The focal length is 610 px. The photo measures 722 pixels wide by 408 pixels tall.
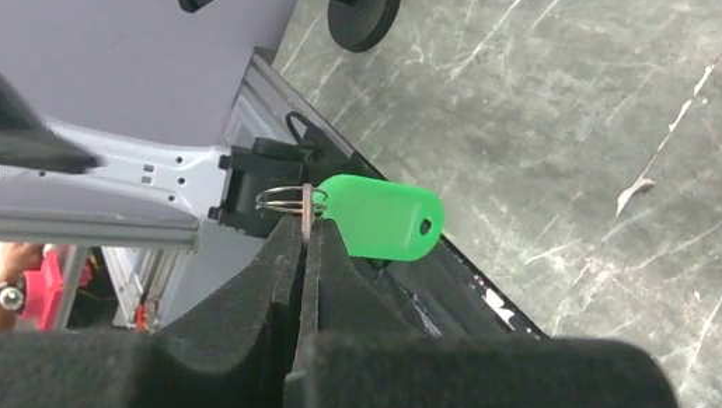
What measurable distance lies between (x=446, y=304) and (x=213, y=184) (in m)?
0.226

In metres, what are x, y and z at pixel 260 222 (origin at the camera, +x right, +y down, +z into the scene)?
(-0.091, 0.016, 0.544)

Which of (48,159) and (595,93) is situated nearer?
(48,159)

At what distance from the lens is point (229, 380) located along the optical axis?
0.044 m

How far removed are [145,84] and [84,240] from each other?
0.238 meters

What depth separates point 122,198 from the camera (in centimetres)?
86.4

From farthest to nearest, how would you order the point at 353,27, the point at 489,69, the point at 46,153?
the point at 353,27, the point at 489,69, the point at 46,153

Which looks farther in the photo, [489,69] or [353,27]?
[353,27]

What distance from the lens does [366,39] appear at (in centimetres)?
63.3

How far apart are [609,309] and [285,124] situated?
17.94 inches

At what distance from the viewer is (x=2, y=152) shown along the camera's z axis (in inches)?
5.18

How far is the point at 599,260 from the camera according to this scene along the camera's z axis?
0.433 meters

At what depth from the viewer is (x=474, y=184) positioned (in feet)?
1.708

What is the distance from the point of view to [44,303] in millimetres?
1377

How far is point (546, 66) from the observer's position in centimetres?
47.5

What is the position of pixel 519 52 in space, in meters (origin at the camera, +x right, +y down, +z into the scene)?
(0.129, -0.125, 0.496)

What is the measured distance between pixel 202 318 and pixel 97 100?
0.752m
